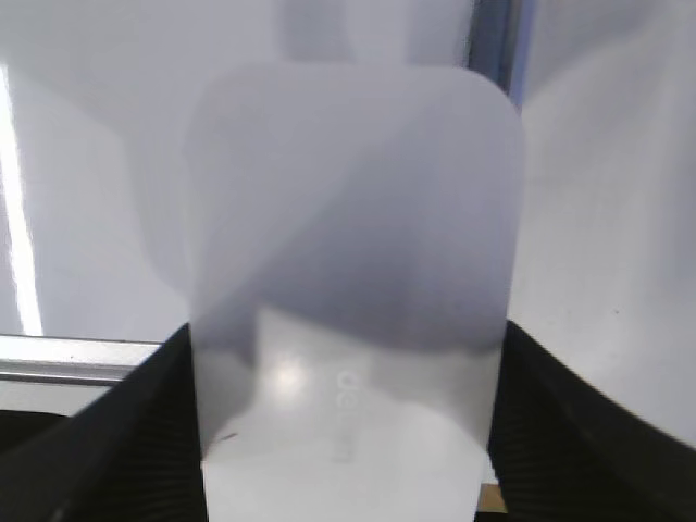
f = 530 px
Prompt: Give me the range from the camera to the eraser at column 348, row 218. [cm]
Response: 9.6 cm.

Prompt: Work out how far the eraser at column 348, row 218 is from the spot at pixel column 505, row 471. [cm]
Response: 5.8 cm.

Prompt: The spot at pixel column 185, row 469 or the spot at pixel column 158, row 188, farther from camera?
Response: The spot at pixel column 158, row 188.

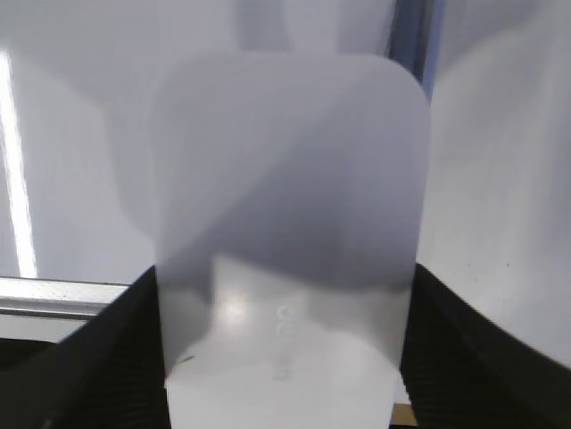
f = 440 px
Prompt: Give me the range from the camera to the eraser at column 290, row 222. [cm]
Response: 9.8 cm.

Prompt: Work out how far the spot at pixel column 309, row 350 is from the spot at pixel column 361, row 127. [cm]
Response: 5.6 cm.

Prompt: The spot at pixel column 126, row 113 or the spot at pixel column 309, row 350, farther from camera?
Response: The spot at pixel column 126, row 113.

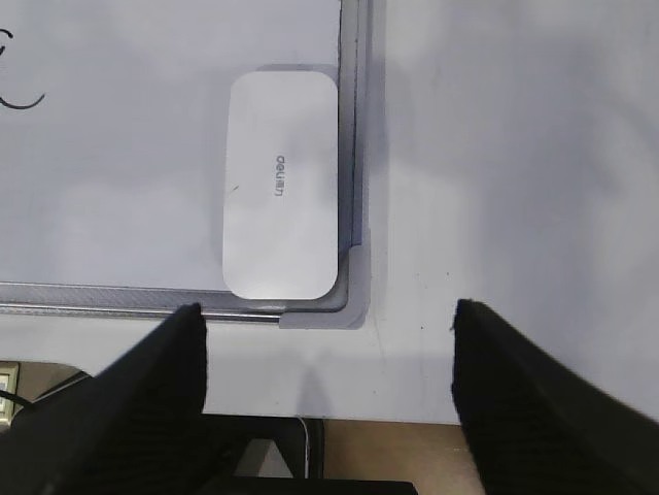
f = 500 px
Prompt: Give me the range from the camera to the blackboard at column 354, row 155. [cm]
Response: 30.3 cm.

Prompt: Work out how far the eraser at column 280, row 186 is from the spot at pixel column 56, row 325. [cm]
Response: 15.7 cm.

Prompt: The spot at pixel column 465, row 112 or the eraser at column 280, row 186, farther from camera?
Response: The spot at pixel column 465, row 112.

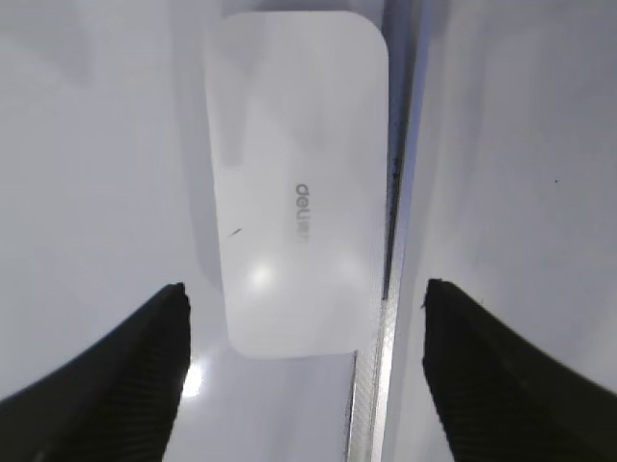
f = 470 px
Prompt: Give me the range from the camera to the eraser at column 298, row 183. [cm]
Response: 16.5 cm.

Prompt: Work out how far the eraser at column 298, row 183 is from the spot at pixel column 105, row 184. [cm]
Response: 8.3 cm.

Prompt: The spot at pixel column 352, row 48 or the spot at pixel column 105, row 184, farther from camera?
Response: The spot at pixel column 105, row 184.

